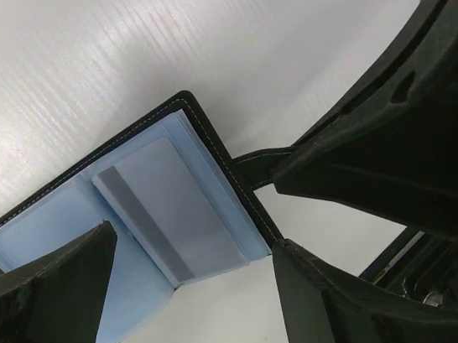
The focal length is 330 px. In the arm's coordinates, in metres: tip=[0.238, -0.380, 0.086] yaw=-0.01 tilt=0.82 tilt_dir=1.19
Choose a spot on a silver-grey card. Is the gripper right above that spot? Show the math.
Silver-grey card: pixel (166, 210)
Going straight down, the gripper lands at: (168, 229)
Error right in the image: about -0.001 m
Error up in the image: about 0.012 m
Image right, in the arm's axes = (cos(yaw), sin(yaw)) = (cos(-0.01), sin(-0.01)) = (1.000, -0.010)
Image up, in the arm's axes = (-sin(yaw), cos(yaw)) = (0.010, 1.000)
Move = error right * image right + error up * image up = -0.001 * (1.000, -0.010) + 0.012 * (0.010, 1.000) = (-0.001, 0.012) m
Target = tip + move = (0.238, -0.380) + (-0.001, 0.012) = (0.237, -0.368) m
Distance to move = sqrt((-0.001)^2 + 0.012^2) = 0.012 m
Lined up (within 0.02 m)? 0.012 < 0.02, so yes
